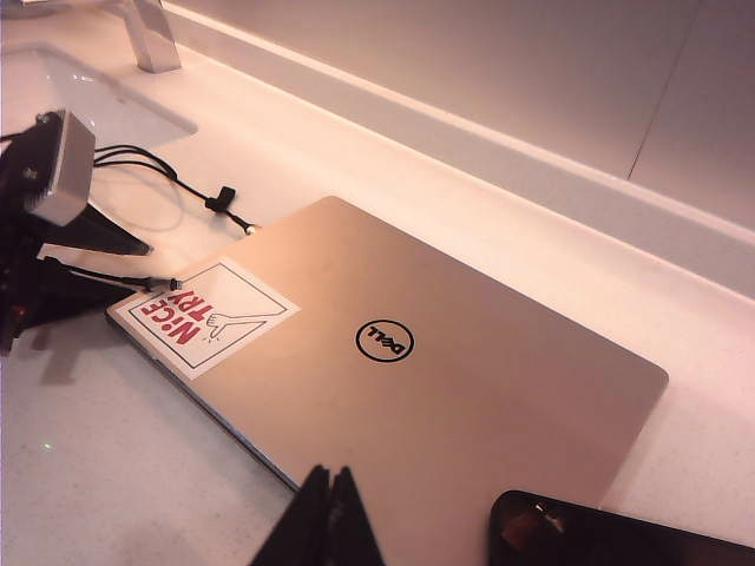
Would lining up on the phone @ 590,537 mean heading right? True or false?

true

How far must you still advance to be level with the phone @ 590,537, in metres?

Close to 0.104m.

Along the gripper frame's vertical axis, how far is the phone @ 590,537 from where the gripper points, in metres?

Go 0.170m down.

